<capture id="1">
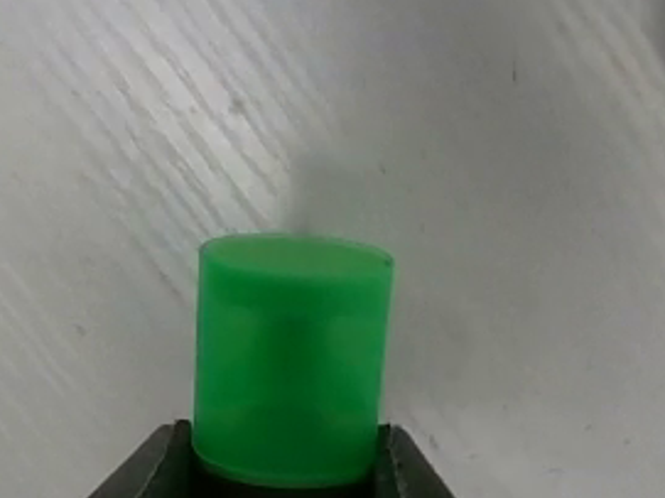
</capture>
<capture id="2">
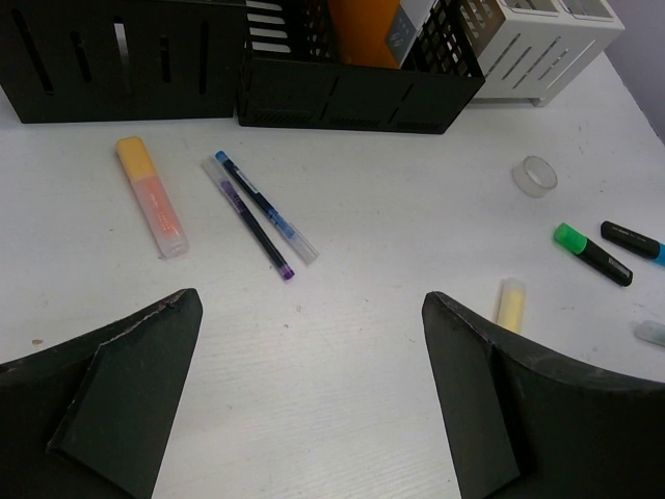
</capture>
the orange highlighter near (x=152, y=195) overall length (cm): 12
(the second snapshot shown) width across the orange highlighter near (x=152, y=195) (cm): 2
